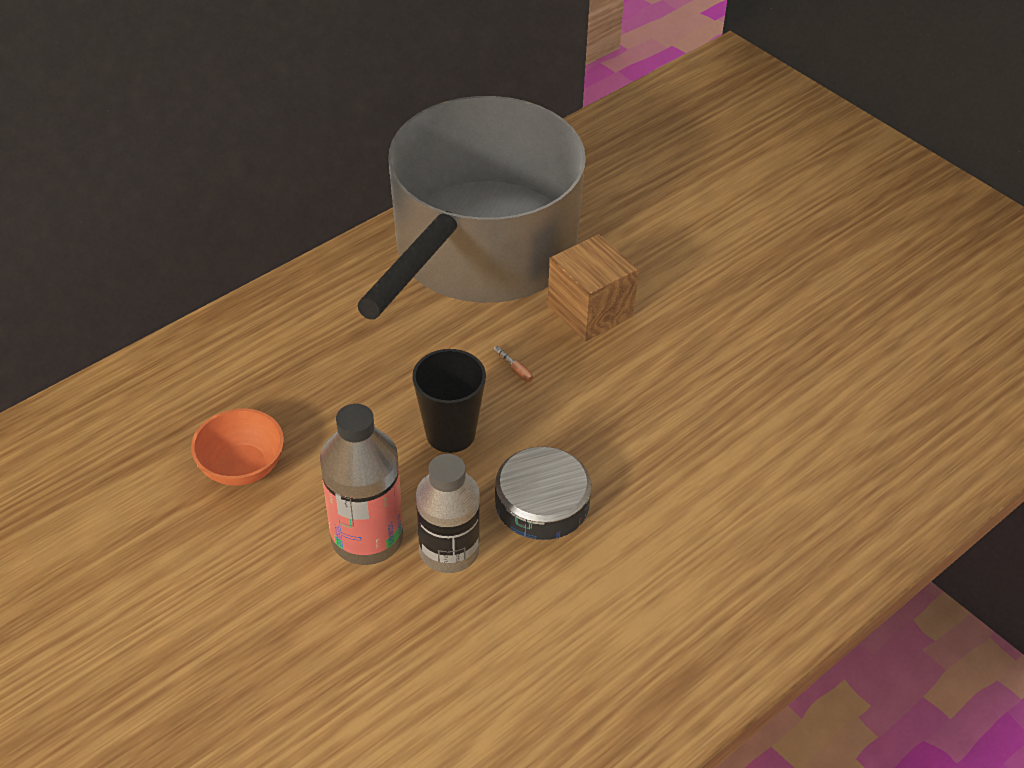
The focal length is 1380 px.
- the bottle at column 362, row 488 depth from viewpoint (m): 1.12
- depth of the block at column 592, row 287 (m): 1.34
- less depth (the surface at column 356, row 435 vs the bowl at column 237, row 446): surface at column 356, row 435
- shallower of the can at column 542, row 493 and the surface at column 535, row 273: can at column 542, row 493
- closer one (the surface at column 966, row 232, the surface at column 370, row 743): surface at column 370, row 743
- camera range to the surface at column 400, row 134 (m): 1.43
